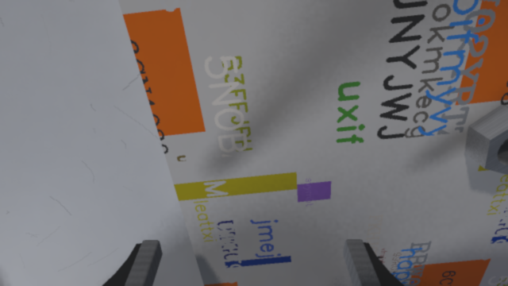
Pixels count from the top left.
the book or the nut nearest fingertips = The book
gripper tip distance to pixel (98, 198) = 0.073 metres
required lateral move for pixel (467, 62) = Right
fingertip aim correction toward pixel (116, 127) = 0.052 metres left; 0.032 metres up
